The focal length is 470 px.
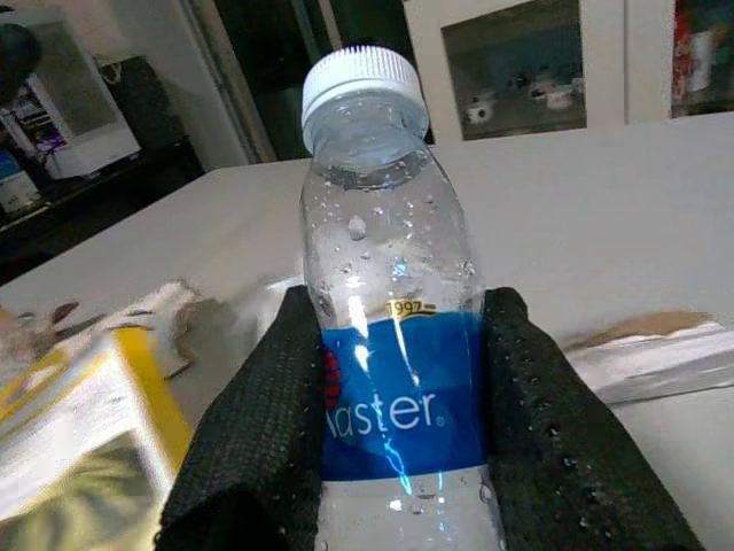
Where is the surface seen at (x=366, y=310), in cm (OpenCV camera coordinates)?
(0.0, 0.7, 7.8)

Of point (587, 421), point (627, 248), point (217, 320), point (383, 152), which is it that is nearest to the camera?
point (587, 421)

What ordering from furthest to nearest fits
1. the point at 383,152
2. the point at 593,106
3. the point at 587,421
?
the point at 593,106, the point at 383,152, the point at 587,421

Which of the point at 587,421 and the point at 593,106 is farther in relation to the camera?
the point at 593,106

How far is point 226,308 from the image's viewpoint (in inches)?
13.68

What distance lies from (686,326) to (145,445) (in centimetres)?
21.0

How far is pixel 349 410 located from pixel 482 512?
2.6 centimetres

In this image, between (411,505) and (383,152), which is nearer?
(411,505)

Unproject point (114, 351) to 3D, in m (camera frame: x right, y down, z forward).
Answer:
(-0.121, 0.040, 0.221)

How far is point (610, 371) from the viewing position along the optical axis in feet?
0.563

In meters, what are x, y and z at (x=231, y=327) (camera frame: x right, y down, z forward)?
(-0.093, 0.041, 0.321)

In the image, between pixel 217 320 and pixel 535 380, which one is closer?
pixel 535 380

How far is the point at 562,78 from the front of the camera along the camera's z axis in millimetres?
834

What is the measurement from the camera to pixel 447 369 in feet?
0.244

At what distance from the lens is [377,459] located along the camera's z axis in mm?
71

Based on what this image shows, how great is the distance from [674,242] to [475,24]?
72.8 cm

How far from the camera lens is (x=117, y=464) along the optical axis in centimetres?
16.7

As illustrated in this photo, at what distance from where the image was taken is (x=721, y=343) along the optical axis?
167 millimetres

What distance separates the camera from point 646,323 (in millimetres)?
182

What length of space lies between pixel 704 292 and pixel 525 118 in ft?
2.546

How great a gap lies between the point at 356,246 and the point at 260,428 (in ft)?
0.123

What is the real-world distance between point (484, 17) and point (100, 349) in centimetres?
85.0

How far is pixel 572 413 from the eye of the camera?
6.2cm
